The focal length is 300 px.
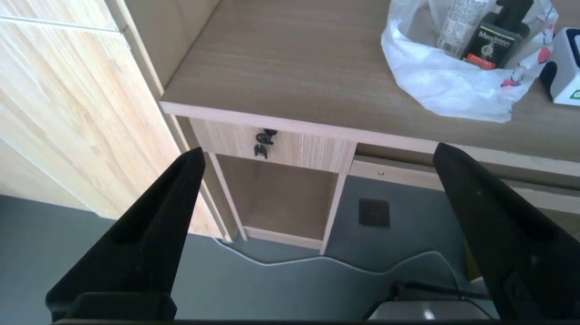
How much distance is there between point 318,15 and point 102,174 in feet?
2.099

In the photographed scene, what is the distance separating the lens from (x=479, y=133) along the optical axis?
445 mm

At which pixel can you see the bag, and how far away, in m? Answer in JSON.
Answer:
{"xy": [454, 73], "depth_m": 0.413}

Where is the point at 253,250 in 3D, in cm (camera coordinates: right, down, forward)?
(-12.5, 31.6, 106.8)

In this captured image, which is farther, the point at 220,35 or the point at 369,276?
the point at 369,276

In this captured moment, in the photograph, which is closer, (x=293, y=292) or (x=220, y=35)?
(x=220, y=35)

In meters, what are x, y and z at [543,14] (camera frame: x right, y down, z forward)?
(0.419, -0.245, 0.501)

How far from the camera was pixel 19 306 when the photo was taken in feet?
3.155

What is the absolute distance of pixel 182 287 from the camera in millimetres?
998

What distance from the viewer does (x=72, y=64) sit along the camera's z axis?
0.458 m

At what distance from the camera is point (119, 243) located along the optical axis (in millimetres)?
82

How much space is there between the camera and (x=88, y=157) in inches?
27.49

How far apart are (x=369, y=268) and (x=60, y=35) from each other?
100.9cm

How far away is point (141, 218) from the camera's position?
0.091m

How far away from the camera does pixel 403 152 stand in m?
0.533

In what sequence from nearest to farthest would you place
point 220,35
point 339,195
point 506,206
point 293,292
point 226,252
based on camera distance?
point 506,206 < point 220,35 < point 339,195 < point 293,292 < point 226,252

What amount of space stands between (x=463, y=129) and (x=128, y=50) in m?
0.492
